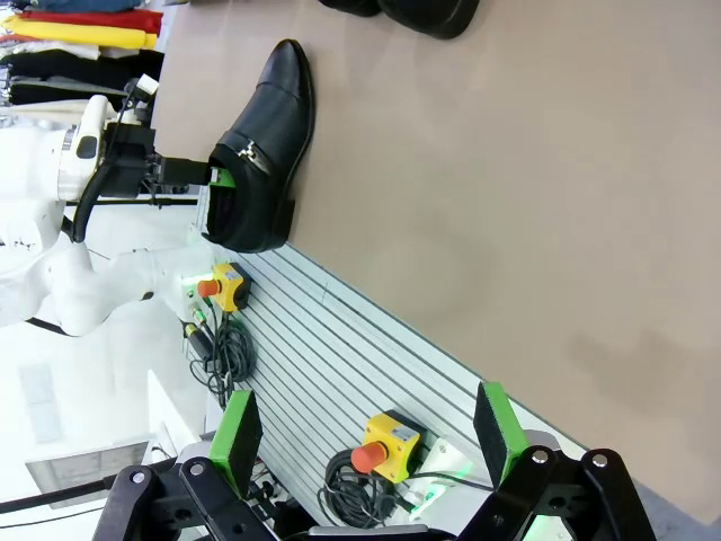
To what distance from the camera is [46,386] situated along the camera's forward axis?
1.305m

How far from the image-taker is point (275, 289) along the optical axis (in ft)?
2.599

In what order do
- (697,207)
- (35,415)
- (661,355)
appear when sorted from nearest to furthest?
1. (697,207)
2. (661,355)
3. (35,415)

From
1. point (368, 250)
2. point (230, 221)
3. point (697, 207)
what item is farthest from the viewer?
point (230, 221)

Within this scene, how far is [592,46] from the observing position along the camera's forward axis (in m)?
0.247

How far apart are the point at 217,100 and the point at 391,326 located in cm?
47.4

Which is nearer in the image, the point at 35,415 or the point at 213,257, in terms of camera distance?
the point at 213,257

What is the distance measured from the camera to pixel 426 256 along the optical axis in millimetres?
382

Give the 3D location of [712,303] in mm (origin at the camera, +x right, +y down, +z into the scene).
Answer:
(249, 18, 212)

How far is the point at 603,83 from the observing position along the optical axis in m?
0.248

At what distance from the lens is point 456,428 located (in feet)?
1.743

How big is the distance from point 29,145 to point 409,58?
429mm

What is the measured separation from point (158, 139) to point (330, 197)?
0.621 metres

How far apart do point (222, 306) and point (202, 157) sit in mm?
317

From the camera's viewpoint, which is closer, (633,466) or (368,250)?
(633,466)

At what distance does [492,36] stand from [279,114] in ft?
0.838

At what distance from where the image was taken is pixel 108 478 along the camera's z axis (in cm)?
50.3

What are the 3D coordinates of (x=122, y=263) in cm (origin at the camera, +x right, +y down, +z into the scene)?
(-51.8, -3.2, 78.7)

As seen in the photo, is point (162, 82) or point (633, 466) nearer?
point (633, 466)

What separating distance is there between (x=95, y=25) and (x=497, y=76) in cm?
174.6

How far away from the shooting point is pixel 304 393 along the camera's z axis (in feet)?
2.514

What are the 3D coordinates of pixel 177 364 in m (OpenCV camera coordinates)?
(-0.823, 0.390, 1.692)

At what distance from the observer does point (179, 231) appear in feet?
3.917
